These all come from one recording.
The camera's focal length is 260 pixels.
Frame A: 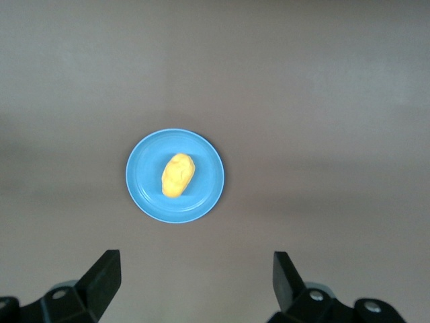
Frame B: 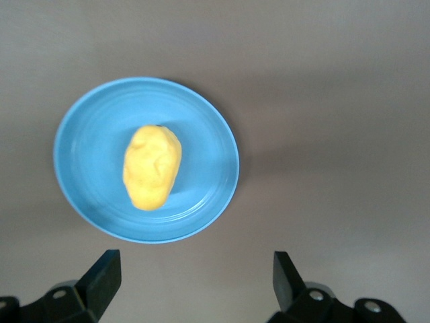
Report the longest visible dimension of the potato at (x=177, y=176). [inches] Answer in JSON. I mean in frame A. {"value_in": 3.5}
